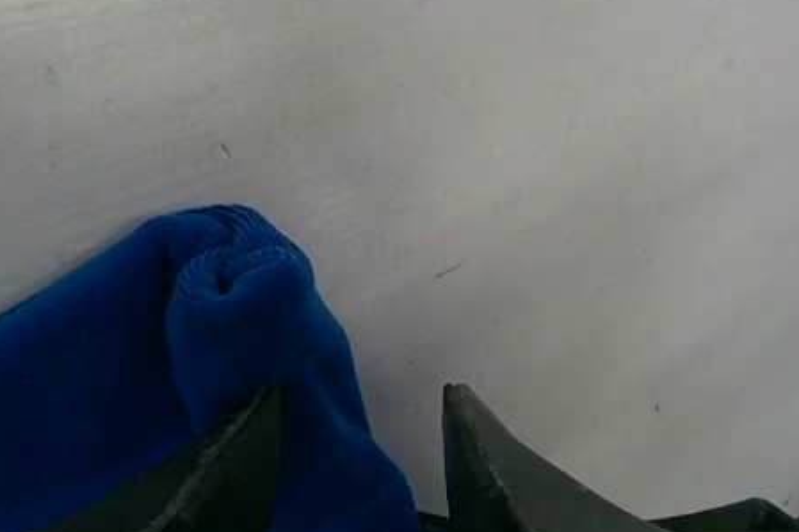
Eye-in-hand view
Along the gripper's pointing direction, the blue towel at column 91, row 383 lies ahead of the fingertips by 0.01 m.
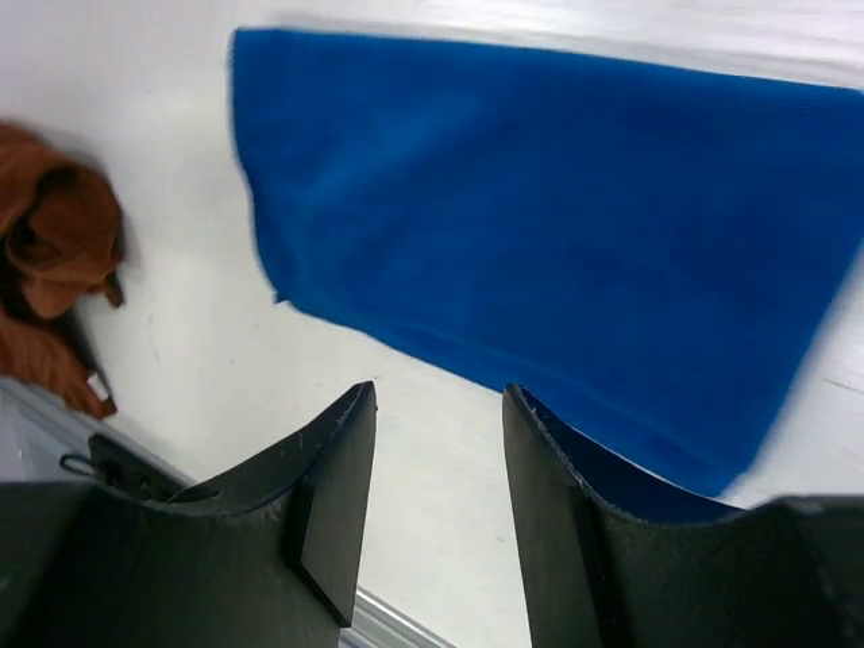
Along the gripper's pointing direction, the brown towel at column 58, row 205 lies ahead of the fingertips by 0.24 m.
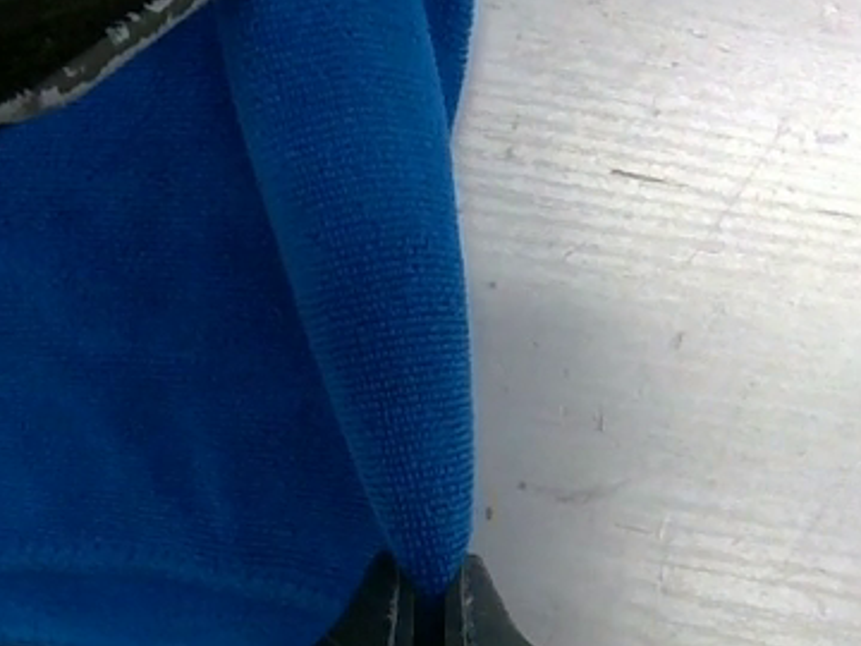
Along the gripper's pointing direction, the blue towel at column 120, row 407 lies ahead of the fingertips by 0.04 m.
